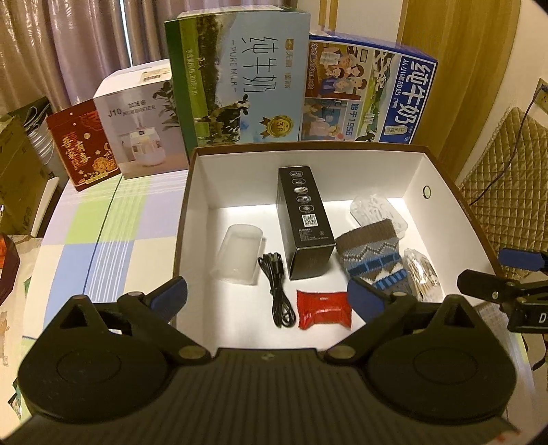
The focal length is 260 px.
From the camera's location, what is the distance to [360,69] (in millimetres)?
382

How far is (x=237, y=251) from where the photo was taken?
0.33 m

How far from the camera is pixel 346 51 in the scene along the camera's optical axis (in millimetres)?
357

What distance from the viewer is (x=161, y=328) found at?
6.9 centimetres

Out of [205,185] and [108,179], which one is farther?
[108,179]

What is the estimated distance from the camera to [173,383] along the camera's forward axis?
0.05 metres

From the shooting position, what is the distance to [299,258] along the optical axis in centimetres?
27.6

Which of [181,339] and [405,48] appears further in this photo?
[405,48]

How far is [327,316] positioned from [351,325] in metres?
0.04

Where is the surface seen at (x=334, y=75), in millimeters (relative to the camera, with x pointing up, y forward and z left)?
(252, 393, -119)

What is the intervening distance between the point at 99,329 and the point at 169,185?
1.308 feet

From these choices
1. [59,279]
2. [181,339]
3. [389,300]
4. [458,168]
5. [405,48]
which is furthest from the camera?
[458,168]

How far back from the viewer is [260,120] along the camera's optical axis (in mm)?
407

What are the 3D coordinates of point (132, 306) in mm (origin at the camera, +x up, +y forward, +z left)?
(-33, 80, 49)

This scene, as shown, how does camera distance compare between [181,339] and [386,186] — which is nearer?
[181,339]

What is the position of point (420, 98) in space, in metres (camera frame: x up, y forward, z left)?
(0.249, 0.421, -0.319)

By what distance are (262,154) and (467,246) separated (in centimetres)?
29.9

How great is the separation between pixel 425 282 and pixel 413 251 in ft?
0.16

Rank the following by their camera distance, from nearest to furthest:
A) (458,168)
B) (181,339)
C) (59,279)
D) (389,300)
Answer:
(181,339)
(389,300)
(59,279)
(458,168)

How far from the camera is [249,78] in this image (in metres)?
0.34

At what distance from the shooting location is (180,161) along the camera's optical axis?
43.8 cm

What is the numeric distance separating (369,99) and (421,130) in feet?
1.06

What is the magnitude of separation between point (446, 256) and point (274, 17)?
0.41 m
